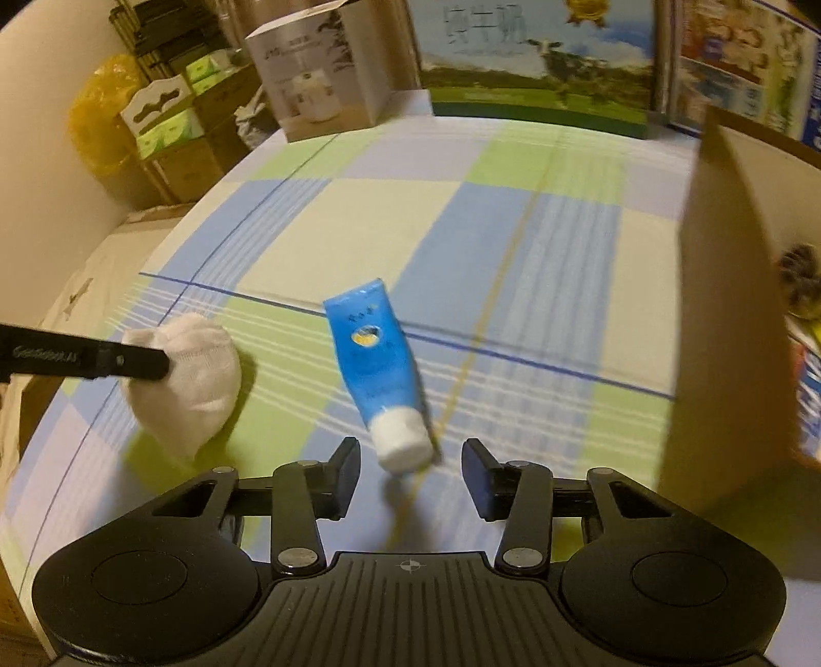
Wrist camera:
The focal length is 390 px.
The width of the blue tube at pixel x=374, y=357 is 0.039 m.
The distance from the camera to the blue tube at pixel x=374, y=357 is 0.224 m.
